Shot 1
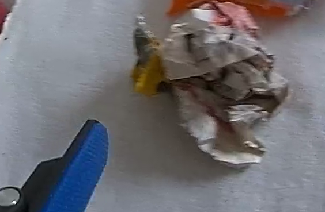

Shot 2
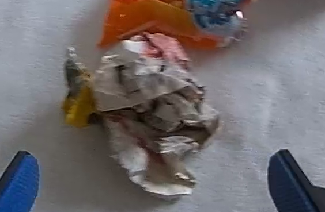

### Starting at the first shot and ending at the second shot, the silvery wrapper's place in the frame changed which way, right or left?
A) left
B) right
A

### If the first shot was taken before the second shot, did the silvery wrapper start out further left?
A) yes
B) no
B

